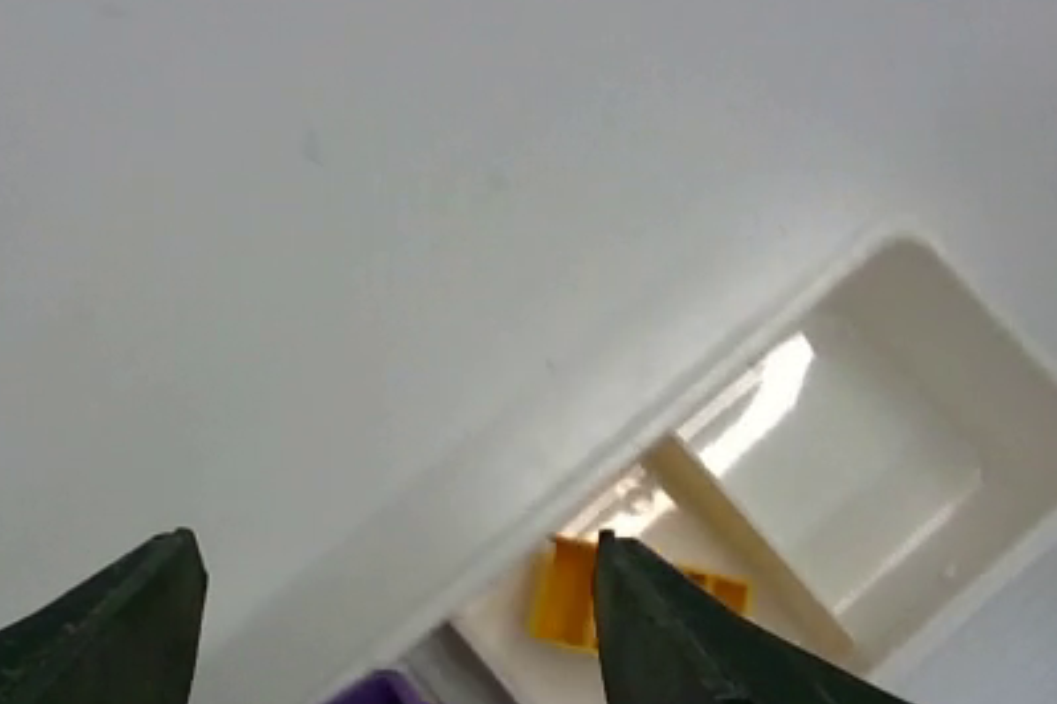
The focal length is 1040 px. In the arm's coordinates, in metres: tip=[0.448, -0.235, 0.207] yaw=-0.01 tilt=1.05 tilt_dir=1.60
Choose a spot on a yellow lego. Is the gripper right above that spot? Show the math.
Yellow lego: at (562, 612)
Going straight down, the gripper lands at: (451, 584)
Error right in the image ≈ 0.032 m
Error up in the image ≈ -0.009 m
Image right, in the arm's axes = (cos(yaw), sin(yaw)) = (cos(-0.01), sin(-0.01)) = (1.000, -0.010)
Image up, in the arm's axes = (-sin(yaw), cos(yaw)) = (0.010, 1.000)
Move = error right × image right + error up × image up = 0.032 × (1.000, -0.010) + (-0.009) × (0.010, 1.000) = (0.032, -0.009) m
New position = tip + move = (0.448, -0.235) + (0.032, -0.009) = (0.480, -0.244) m
Length of the move = √(0.032² + (-0.009)²) = 0.033 m
Lined up (within 0.02 m)? 0.033 ≥ 0.02, so no
